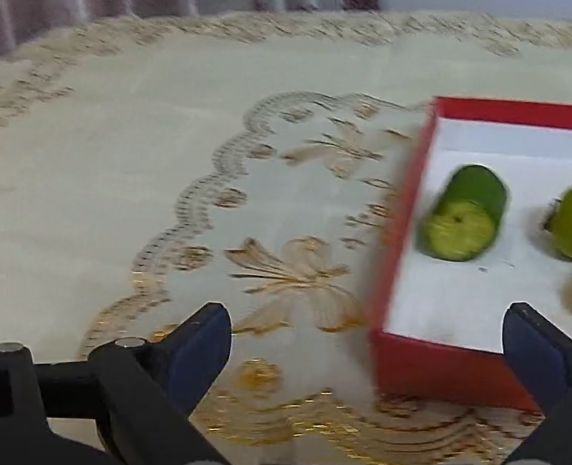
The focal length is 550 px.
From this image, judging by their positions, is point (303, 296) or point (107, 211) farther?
point (107, 211)

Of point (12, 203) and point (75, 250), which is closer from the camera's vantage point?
point (75, 250)

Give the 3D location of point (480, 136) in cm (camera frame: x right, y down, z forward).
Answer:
(11.3, -5.6, 30.6)

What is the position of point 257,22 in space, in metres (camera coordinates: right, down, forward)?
(-0.035, -0.223, 0.564)

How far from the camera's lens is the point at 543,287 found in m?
0.22

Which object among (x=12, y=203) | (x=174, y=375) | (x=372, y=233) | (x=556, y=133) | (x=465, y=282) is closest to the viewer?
(x=174, y=375)

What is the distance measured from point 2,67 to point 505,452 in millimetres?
621

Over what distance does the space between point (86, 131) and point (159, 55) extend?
149mm

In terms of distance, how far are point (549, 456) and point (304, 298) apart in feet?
0.58

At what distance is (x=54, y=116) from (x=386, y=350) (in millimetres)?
363

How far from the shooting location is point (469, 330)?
0.21 metres

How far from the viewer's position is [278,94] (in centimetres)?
41.1

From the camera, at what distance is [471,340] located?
205mm

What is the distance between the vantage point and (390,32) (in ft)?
1.63

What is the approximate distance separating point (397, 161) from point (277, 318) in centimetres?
13.5

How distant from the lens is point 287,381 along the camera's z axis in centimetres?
20.3

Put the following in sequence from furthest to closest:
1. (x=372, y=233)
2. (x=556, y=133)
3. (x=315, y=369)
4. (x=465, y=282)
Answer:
1. (x=556, y=133)
2. (x=372, y=233)
3. (x=465, y=282)
4. (x=315, y=369)

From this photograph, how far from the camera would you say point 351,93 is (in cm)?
39.7

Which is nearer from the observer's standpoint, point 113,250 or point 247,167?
point 113,250

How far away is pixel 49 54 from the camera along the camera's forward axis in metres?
0.56

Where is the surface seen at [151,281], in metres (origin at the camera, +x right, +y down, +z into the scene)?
(-0.064, 0.024, 0.257)

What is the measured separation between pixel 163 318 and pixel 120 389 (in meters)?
0.16

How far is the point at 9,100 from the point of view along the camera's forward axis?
475 millimetres
